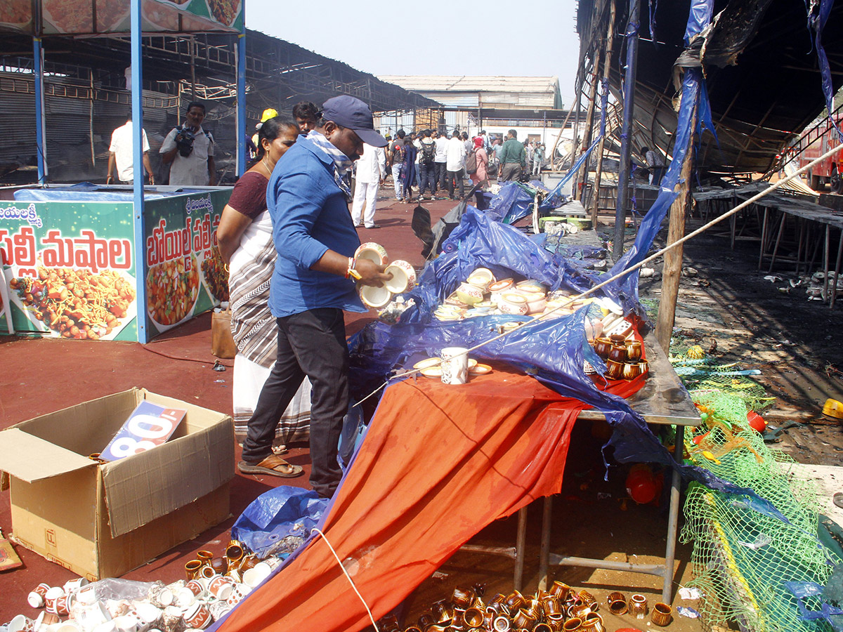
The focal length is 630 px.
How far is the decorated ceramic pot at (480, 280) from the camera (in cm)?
415.6
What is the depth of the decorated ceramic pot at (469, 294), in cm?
391.2
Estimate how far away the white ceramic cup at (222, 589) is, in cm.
241.2
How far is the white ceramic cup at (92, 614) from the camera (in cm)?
218.9
